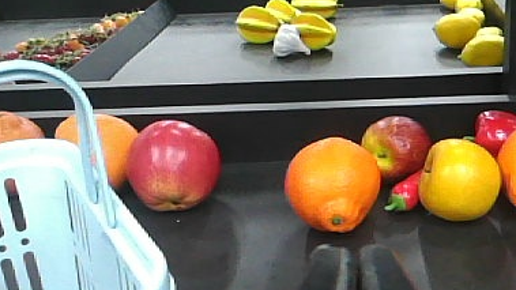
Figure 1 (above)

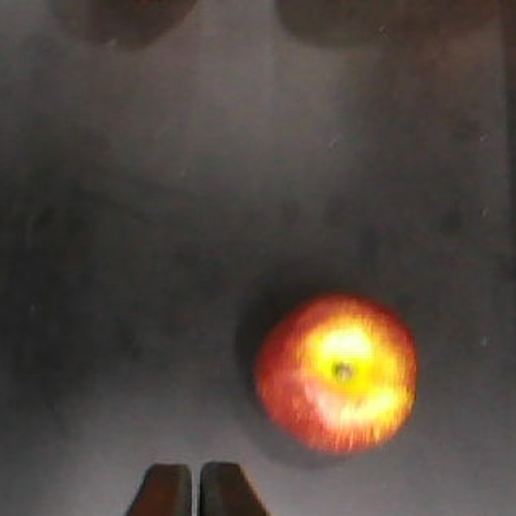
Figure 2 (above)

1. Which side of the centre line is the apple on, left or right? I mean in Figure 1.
Left.
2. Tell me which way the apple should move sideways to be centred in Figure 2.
Left.
